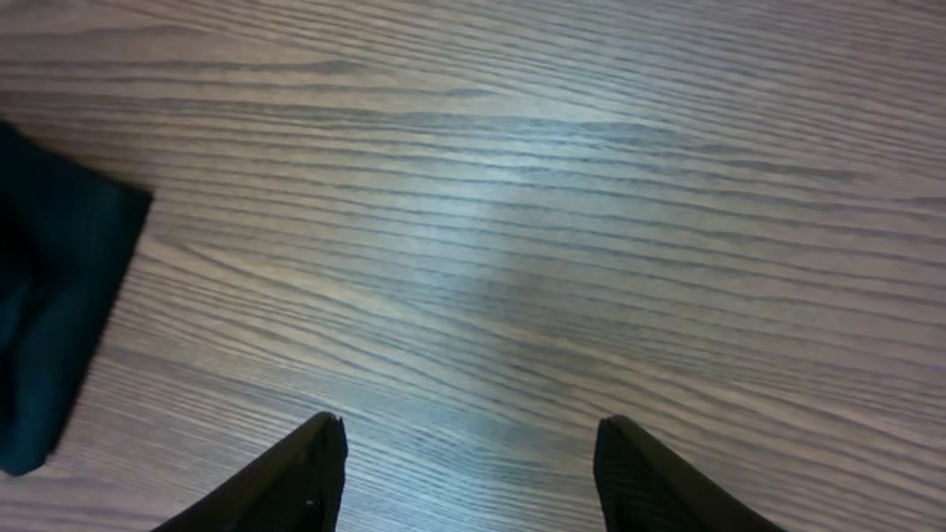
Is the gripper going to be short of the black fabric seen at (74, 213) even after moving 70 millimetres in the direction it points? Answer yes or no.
Yes
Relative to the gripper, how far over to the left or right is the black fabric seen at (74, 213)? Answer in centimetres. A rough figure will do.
23 centimetres to the left
